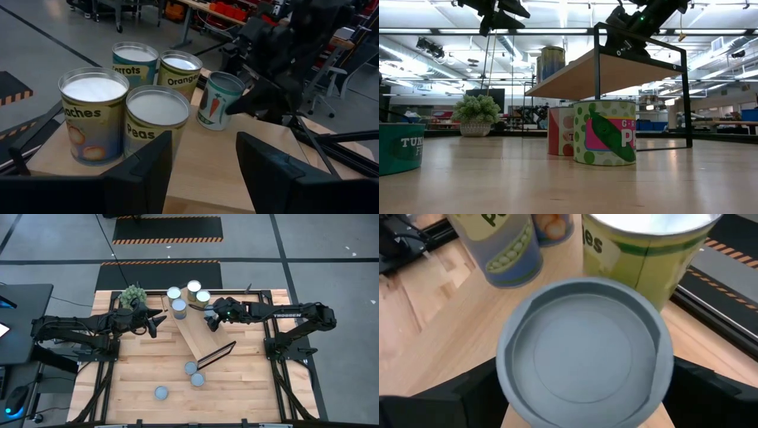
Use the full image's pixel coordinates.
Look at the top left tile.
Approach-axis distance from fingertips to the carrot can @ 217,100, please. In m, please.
0.197 m

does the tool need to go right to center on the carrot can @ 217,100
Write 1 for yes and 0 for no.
1

